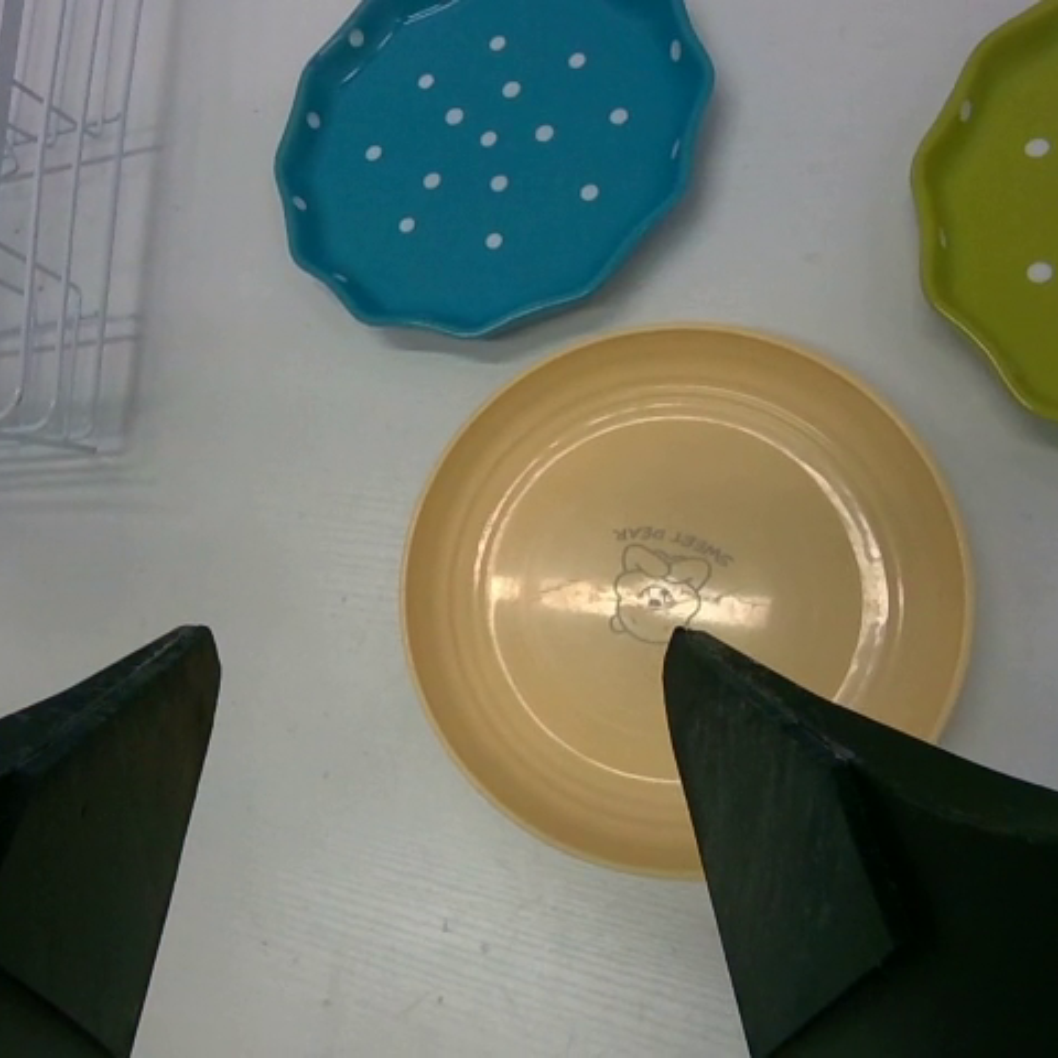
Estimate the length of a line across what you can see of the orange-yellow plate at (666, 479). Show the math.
Real size ≈ 19.6 cm
Opposite edges: (435, 722), (920, 447)
Size in the image = √((920 - 435)² + (722 - 447)²) = 558 px
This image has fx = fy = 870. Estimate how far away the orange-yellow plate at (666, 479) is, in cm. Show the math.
Distance = focal length × real size / size in the image = 870 × 19.6 / 558 = 30.6 cm
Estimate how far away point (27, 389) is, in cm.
46.3
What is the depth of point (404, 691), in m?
0.360
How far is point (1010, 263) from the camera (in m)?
0.305
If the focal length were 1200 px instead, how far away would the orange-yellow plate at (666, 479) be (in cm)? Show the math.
Distance = focal length × real size / size in the image = 1200 × 19.6 / 558 = 42.2 cm
